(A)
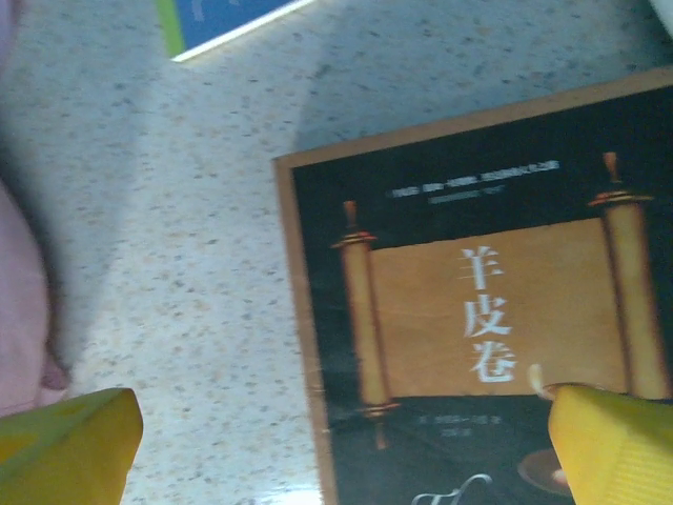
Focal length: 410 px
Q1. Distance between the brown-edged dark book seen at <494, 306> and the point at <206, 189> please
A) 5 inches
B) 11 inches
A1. A

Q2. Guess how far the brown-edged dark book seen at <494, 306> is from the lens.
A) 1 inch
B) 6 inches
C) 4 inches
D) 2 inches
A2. B

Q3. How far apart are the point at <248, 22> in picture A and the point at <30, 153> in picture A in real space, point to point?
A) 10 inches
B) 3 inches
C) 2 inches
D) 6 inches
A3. D

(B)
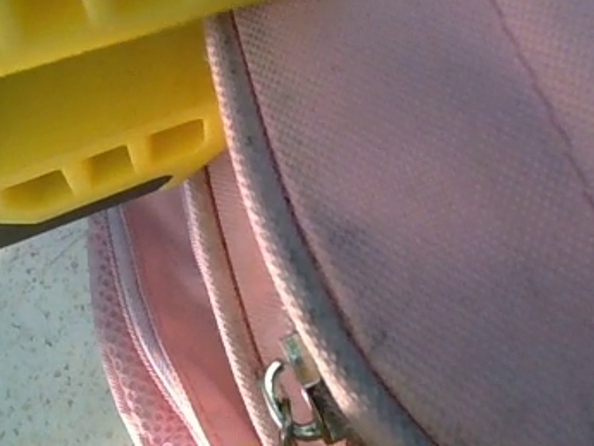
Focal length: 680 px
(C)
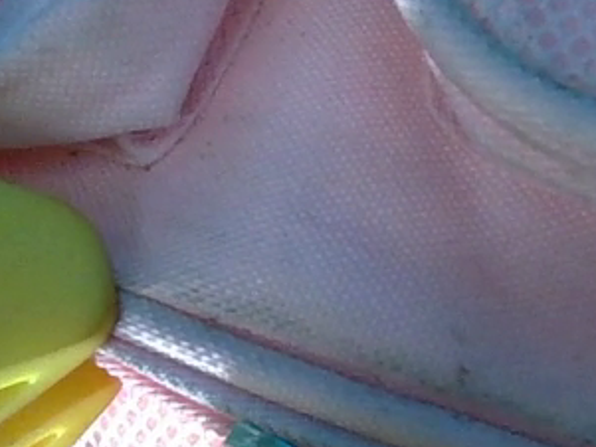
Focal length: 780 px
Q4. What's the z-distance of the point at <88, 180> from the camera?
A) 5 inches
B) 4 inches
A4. B

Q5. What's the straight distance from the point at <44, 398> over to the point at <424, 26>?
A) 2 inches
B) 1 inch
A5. A

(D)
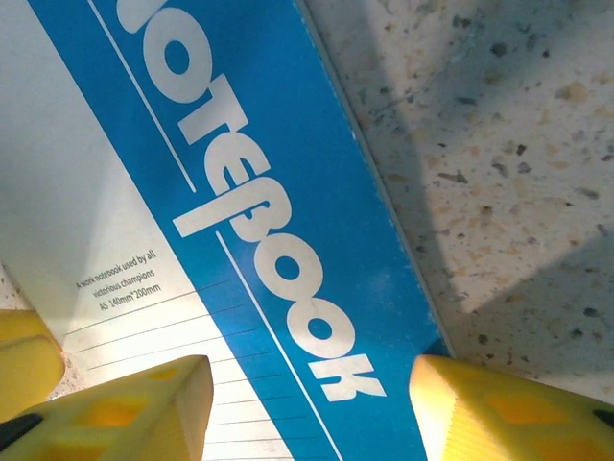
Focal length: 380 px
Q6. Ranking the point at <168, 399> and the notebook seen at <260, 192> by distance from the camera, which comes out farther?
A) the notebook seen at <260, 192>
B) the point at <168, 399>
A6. A

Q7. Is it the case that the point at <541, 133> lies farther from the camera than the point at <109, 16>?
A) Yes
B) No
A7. B

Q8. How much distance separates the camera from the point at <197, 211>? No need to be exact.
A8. 4 inches

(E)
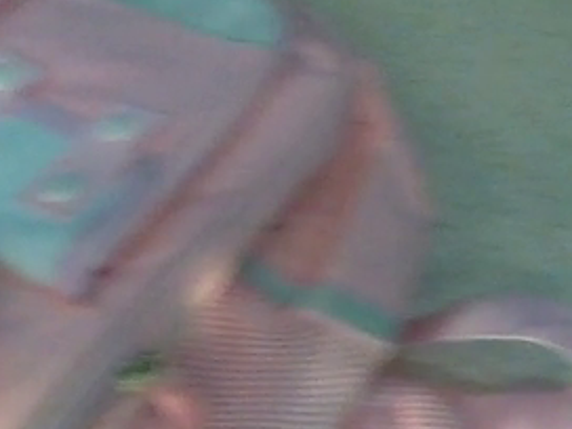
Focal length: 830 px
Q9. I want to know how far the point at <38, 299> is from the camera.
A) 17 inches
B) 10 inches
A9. B

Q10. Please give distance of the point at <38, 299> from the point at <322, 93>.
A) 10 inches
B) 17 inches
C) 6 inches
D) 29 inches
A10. C

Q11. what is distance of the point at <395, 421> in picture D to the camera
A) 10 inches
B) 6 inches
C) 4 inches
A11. C

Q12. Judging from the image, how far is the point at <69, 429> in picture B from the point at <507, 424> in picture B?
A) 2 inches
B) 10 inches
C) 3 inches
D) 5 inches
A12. B

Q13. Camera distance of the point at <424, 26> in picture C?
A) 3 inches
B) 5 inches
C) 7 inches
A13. A

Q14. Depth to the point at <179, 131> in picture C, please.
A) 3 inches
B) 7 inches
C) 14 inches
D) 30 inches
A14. A

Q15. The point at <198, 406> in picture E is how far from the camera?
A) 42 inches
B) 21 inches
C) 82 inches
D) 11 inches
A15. D

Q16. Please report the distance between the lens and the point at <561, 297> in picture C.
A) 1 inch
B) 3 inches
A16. B

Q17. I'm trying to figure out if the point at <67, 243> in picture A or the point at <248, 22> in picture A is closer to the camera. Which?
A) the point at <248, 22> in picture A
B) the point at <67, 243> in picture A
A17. A

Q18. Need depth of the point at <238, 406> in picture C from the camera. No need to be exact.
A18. 3 inches

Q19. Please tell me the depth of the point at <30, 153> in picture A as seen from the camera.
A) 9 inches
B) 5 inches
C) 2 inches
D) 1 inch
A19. A

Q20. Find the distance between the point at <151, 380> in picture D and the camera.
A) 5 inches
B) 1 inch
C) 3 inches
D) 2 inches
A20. C

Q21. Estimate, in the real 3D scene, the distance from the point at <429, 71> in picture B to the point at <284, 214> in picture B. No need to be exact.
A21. 1 inch

